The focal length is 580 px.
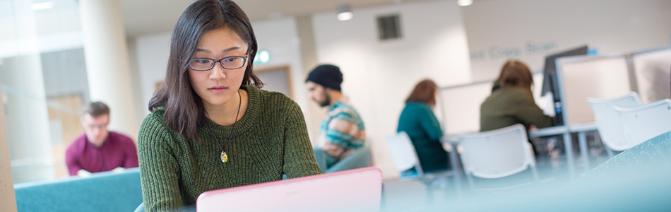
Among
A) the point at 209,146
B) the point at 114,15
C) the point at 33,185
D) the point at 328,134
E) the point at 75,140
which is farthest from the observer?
the point at 114,15

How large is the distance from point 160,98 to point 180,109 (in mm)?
104

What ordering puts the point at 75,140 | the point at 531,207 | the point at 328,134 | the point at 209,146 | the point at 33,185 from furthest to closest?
the point at 75,140
the point at 328,134
the point at 33,185
the point at 209,146
the point at 531,207

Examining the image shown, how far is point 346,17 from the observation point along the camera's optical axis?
877 centimetres

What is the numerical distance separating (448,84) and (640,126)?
604 centimetres

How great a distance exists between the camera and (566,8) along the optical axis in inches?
372

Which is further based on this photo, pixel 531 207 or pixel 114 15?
pixel 114 15

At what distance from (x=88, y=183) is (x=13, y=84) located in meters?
2.13

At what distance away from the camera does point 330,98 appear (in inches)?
137

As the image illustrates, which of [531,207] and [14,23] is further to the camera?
[14,23]

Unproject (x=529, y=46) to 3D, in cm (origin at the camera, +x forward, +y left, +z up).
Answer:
(941, -317, 98)

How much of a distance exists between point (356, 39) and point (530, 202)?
8.70 metres

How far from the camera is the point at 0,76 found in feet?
12.1

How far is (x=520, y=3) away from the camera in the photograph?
371 inches

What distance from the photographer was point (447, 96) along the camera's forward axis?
5648mm

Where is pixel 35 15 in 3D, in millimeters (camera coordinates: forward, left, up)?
(5031, 2622, 788)

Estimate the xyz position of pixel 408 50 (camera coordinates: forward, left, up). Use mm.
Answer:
(8945, -1137, 862)

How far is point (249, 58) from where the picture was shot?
1404 mm

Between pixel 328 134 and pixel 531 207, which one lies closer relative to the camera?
pixel 531 207

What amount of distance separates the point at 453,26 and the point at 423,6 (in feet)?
1.85

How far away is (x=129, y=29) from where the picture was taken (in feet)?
27.7

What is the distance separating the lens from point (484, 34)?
948 centimetres

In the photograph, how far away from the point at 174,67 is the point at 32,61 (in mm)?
4055
